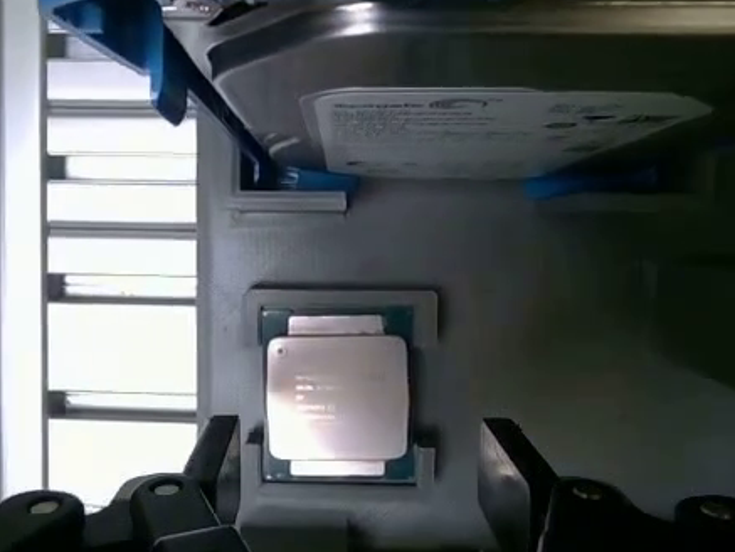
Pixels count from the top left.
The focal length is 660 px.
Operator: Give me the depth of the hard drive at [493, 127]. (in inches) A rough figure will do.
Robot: 4 in
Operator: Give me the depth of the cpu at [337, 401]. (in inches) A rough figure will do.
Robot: 8 in
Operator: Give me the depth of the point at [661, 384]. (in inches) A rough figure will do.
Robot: 9 in
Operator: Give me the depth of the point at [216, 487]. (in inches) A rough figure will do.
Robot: 4 in
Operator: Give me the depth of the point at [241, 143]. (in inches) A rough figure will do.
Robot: 6 in
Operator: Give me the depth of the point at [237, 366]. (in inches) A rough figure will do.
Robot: 8 in
